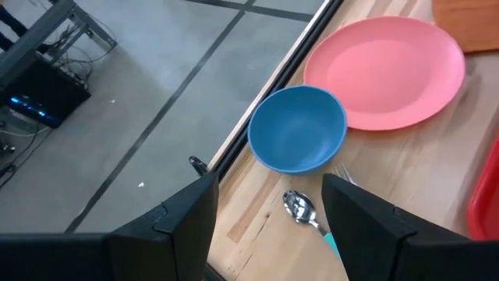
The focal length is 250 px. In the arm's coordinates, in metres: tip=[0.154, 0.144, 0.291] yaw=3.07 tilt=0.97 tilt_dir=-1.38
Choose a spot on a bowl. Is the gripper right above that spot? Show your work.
Bowl: at (297, 128)
Spot straight below the gripper: (337, 267)
Gap right in the picture ≈ -0.027 m
Gap up in the picture ≈ 0.216 m
Picture right, in the arm's axes = (cos(yaw), sin(yaw)) = (cos(3.07), sin(3.07)) = (-0.997, 0.072)
Picture up, in the arm's axes = (-sin(yaw), cos(yaw)) = (-0.072, -0.997)
Move = gap right × picture right + gap up × picture up = -0.027 × (-0.997, 0.072) + 0.216 × (-0.072, -0.997) = (0.011, -0.217) m
Target = tip + move = (0.154, 0.144) + (0.011, -0.217) = (0.165, -0.073) m
Distance to move = √(0.011² + (-0.217)²) = 0.217 m
Lined up (within 0.02 m)? 0.217 ≥ 0.02, so no
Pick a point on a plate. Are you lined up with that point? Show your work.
Plate: at (387, 62)
Spot straight below the gripper: (337, 267)
Gap right in the picture ≈ 0.146 m
Gap up in the picture ≈ 0.324 m
Picture right, in the arm's axes = (cos(yaw), sin(yaw)) = (cos(3.07), sin(3.07)) = (-0.997, 0.072)
Picture up, in the arm's axes = (-sin(yaw), cos(yaw)) = (-0.072, -0.997)
Move = gap right × picture right + gap up × picture up = 0.146 × (-0.997, 0.072) + 0.324 × (-0.072, -0.997) = (-0.169, -0.313) m
Target = tip + move = (0.154, 0.144) + (-0.169, -0.313) = (-0.015, -0.169) m
Distance to move = √((-0.169)² + (-0.313)²) = 0.356 m
Lined up (within 0.02 m)? 0.356 ≥ 0.02, so no
